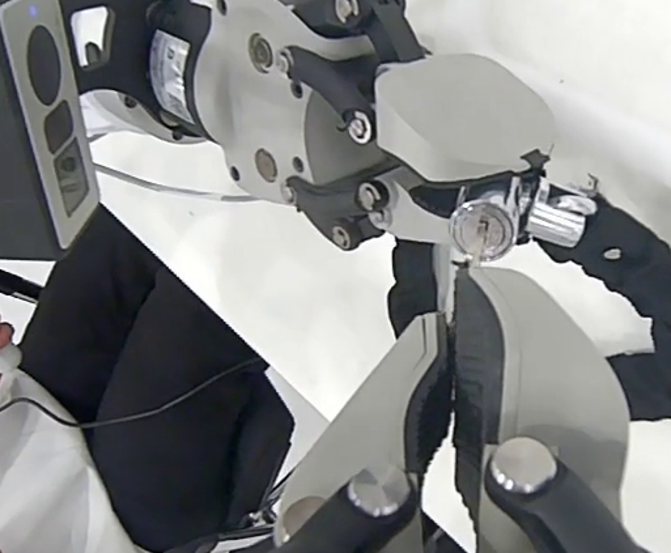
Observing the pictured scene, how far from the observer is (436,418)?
112 mm

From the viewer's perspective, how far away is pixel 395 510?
3.23 inches

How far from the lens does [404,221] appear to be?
209mm

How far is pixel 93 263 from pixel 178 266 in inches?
9.68

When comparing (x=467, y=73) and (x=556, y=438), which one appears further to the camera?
(x=467, y=73)

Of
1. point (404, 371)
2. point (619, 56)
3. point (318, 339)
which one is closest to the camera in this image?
point (404, 371)

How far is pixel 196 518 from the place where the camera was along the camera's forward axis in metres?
0.763

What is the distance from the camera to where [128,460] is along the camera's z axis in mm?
749

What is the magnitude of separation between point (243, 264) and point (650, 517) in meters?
0.327

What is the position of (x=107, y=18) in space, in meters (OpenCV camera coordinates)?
(-0.080, -0.090, 0.242)

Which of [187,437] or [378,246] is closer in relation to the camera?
[378,246]

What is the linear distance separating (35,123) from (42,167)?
0.034 ft

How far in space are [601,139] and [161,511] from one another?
692 mm

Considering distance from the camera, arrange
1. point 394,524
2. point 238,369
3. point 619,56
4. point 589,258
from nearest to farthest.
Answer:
point 394,524 → point 589,258 → point 619,56 → point 238,369

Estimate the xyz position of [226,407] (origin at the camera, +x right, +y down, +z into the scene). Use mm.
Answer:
(-122, 143, 707)

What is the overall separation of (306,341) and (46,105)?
305mm

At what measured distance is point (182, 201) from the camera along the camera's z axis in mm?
520

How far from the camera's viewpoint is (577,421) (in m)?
0.087

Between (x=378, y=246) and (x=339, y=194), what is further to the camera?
(x=378, y=246)

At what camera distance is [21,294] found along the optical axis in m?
0.960

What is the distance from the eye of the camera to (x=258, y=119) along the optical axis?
0.229 meters

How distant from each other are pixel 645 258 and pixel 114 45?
7.83 inches

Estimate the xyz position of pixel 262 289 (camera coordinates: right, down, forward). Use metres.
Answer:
(-0.056, 0.011, 0.479)
